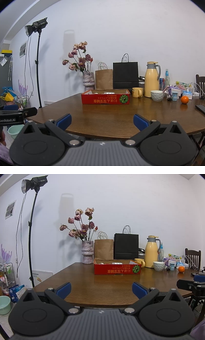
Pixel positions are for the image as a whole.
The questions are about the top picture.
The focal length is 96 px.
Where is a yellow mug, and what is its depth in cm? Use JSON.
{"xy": [137, 92], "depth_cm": 77.0}
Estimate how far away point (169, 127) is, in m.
0.065
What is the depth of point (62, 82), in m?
1.248
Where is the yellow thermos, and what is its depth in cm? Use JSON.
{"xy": [152, 79], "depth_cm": 72.0}
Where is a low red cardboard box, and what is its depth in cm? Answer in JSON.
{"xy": [105, 99], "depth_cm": 62.2}
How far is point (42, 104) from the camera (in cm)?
144.8
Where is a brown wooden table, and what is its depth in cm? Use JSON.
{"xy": [105, 119], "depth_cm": 41.2}
